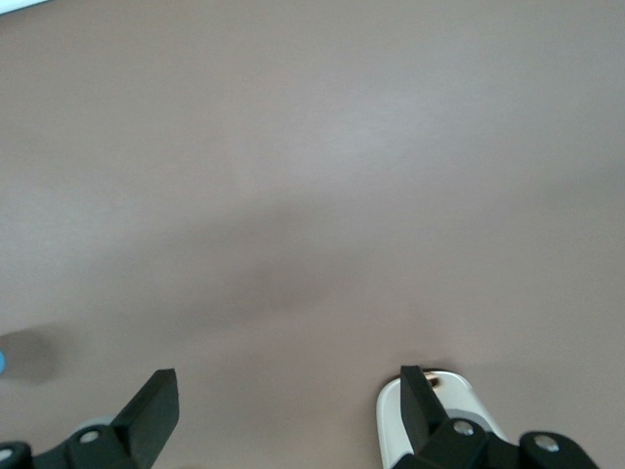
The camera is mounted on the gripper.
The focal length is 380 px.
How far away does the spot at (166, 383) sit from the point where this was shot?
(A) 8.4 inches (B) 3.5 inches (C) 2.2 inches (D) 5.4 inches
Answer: D
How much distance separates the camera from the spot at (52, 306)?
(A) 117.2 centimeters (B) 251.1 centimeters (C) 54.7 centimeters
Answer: C
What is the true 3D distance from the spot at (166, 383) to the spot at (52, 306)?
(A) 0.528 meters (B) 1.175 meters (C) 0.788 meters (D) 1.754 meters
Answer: A
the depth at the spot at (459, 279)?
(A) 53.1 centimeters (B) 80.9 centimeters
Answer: A
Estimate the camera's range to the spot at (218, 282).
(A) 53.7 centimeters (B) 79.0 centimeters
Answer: A
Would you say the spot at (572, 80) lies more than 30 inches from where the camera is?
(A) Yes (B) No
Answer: B
